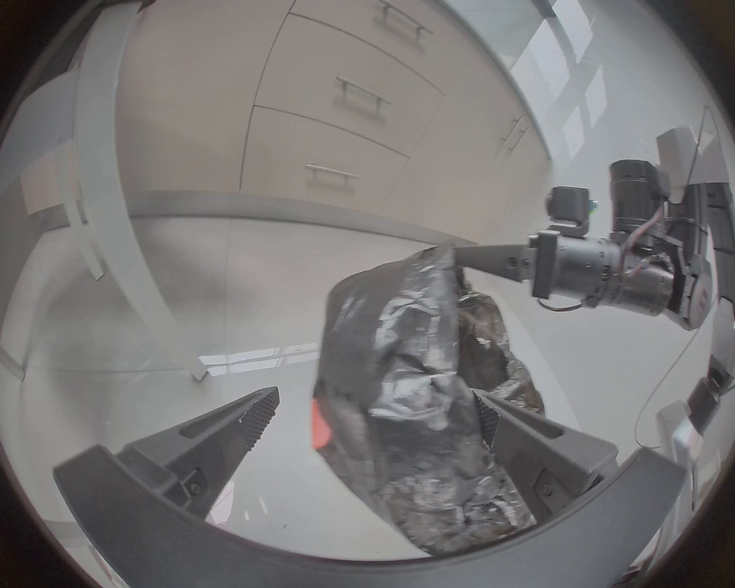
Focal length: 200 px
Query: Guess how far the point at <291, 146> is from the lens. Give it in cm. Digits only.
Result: 39.5
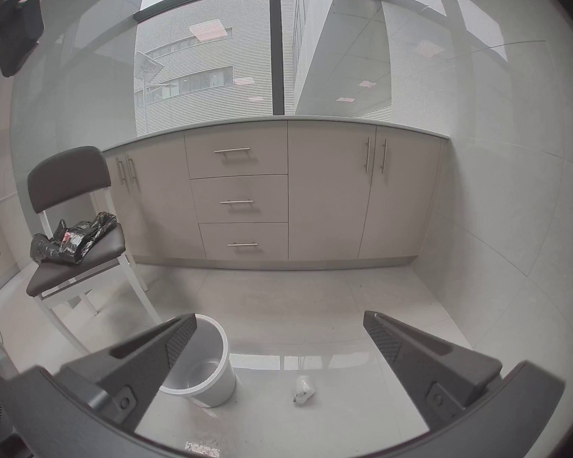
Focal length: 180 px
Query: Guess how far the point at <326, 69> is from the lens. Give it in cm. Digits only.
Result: 90.8
